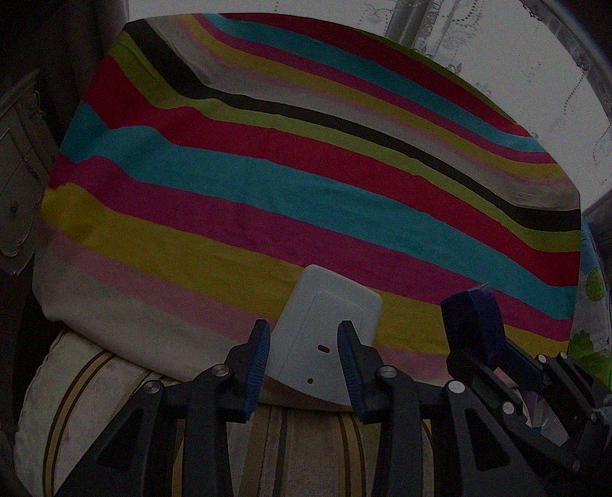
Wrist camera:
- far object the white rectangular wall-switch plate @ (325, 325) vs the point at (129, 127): the point at (129, 127)
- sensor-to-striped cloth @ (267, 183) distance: 8 inches
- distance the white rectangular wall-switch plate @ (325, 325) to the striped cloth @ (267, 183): 6 inches
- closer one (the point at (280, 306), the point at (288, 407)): the point at (288, 407)
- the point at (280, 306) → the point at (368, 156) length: 8 inches
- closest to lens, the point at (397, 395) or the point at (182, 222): the point at (397, 395)
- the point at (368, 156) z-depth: 10 inches
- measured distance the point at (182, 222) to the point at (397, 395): 8 inches
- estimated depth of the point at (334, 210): 8 inches
